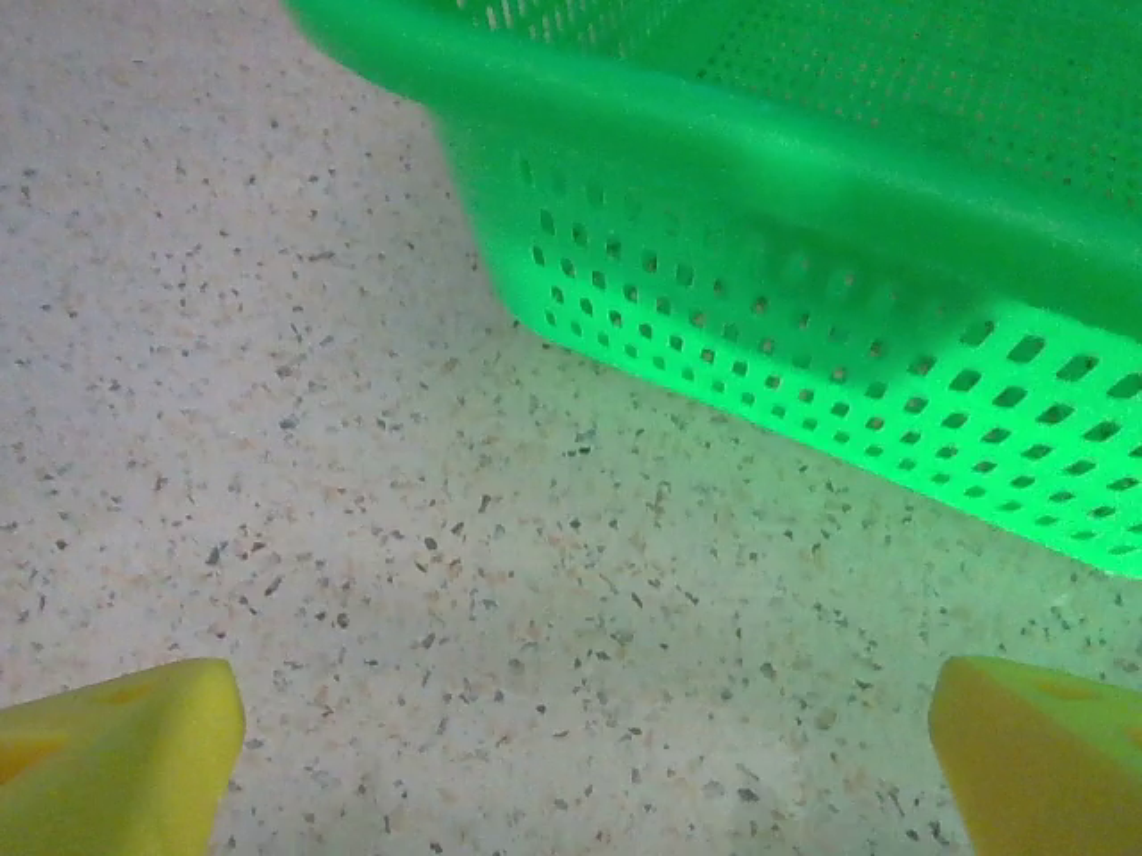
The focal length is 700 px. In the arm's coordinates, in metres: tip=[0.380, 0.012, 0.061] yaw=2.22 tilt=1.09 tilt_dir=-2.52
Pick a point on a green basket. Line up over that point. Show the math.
Green basket: at (803, 357)
Going straight down, the gripper lands at: (571, 768)
Gap right in the picture ≈ 0.046 m
Gap up in the picture ≈ 0.068 m
Picture right, in the arm's axes = (cos(yaw), sin(yaw)) = (cos(2.22), sin(2.22)) = (-0.605, 0.797)
Picture up, in the arm's axes = (-sin(yaw), cos(yaw)) = (-0.797, -0.605)
Move = gap right * picture right + gap up * picture up = 0.046 * (-0.605, 0.797) + 0.068 * (-0.797, -0.605) = (-0.082, -0.004) m
New position = tip + move = (0.380, 0.012) + (-0.082, -0.004) = (0.298, 0.008) m
Distance to move = sqrt((-0.082)^2 + (-0.004)^2) = 0.082 m
Lined up before the move (within 0.02 m)? 0.082 >= 0.02, so no
